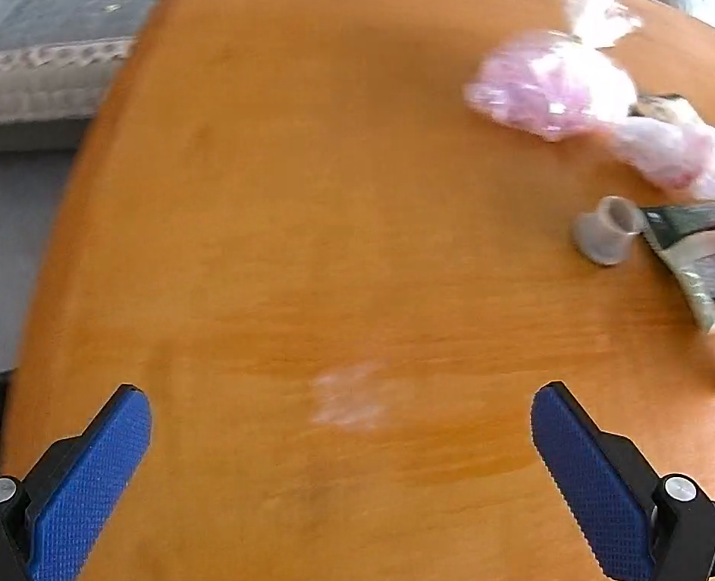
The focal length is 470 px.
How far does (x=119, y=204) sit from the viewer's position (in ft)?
0.673

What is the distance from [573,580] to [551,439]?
109 millimetres

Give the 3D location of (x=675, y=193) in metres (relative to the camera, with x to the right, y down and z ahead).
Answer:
(0.217, -0.064, 0.260)

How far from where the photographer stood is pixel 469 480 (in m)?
0.169

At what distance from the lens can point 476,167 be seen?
0.796 feet

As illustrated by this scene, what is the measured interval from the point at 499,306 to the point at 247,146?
0.487 feet

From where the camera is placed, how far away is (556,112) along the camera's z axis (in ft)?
0.788

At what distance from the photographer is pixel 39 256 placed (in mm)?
901

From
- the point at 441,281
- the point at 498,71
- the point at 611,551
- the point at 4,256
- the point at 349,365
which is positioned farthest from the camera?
the point at 4,256

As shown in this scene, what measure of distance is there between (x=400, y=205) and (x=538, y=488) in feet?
0.472

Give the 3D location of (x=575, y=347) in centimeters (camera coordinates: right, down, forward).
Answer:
(10.1, 2.7, 20.0)

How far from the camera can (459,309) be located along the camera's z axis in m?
0.202

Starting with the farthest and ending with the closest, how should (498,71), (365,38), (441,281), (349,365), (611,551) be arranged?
1. (365,38)
2. (498,71)
3. (441,281)
4. (349,365)
5. (611,551)

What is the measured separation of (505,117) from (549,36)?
68 mm

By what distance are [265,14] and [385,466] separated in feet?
0.990

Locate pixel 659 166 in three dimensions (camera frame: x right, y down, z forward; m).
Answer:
(0.182, -0.072, 0.232)

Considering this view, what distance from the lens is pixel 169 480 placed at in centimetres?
15.4

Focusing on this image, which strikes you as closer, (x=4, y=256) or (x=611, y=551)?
(x=611, y=551)

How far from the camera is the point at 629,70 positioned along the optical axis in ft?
1.082

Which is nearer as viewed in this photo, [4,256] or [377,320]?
[377,320]

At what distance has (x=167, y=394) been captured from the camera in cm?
16.9

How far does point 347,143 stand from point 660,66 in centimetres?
34.9
